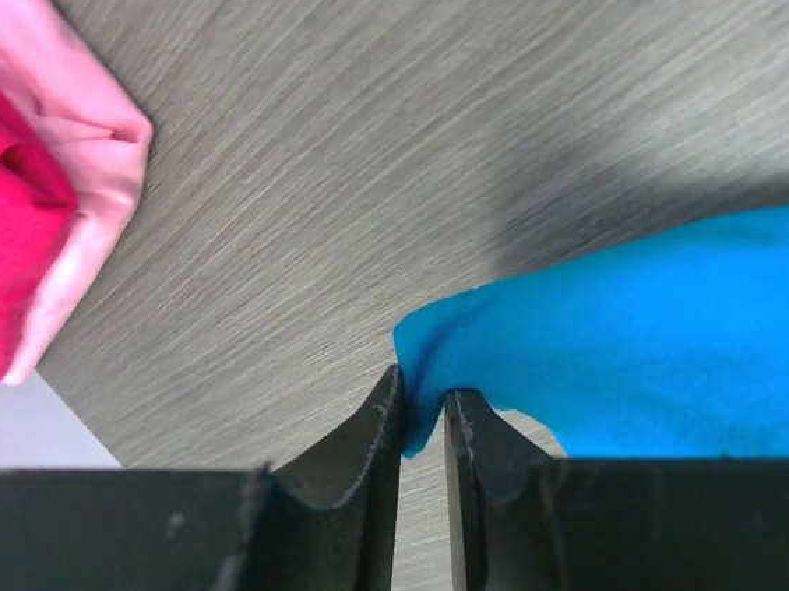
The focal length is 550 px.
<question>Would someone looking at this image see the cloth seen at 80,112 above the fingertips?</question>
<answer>yes</answer>
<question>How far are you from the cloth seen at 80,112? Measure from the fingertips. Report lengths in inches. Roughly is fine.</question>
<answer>9</answer>
